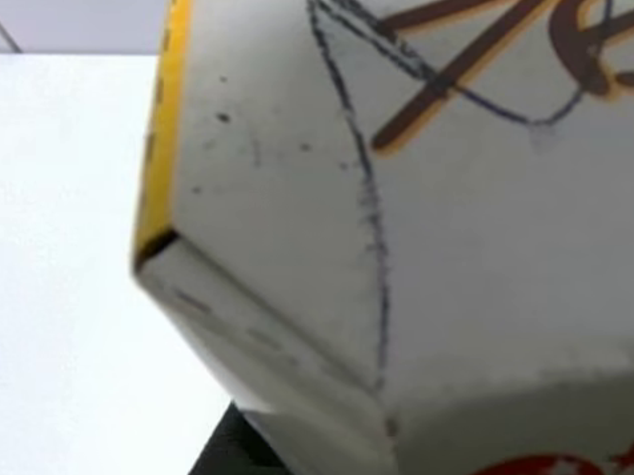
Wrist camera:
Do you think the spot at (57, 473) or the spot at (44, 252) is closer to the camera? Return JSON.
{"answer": "spot at (57, 473)"}
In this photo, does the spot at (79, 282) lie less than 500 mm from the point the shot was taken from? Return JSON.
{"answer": true}
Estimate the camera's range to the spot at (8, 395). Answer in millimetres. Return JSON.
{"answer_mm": 308}
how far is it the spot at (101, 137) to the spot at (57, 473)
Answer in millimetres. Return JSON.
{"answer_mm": 135}
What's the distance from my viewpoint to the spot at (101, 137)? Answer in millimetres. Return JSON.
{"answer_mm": 366}
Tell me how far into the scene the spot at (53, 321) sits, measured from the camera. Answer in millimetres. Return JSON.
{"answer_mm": 322}
